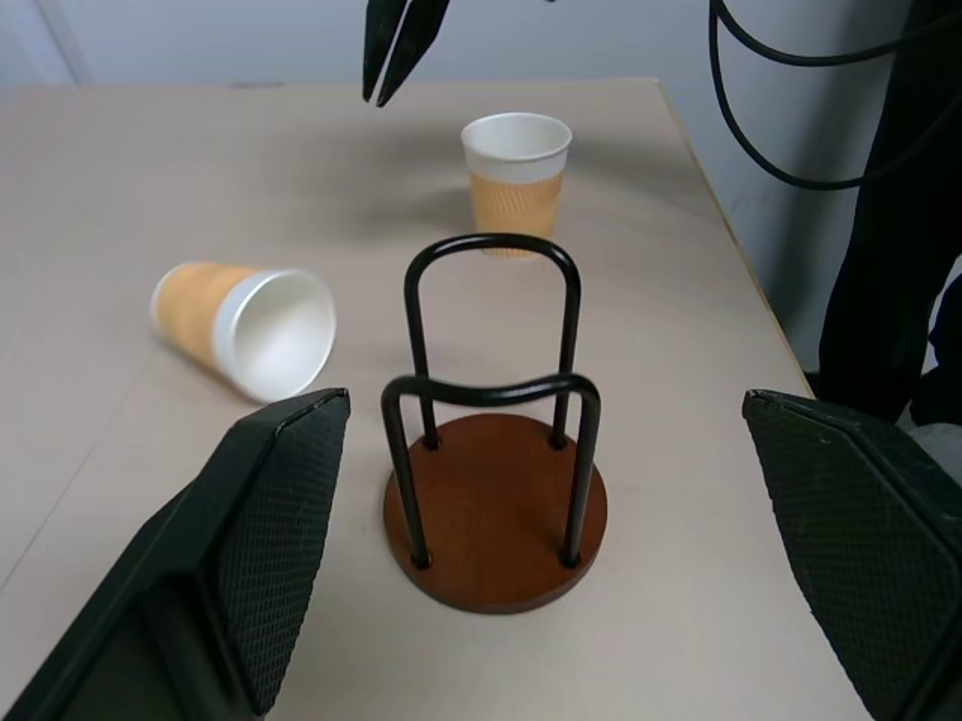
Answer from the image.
For someone facing the lens head-on, which arm, left or right, would have to reach across their body to touch the paper cup? Answer: left
Bucketing x into two bins where bin 0 is the right half, which does the paper cup fall in, column 0 or column 1? Answer: column 1
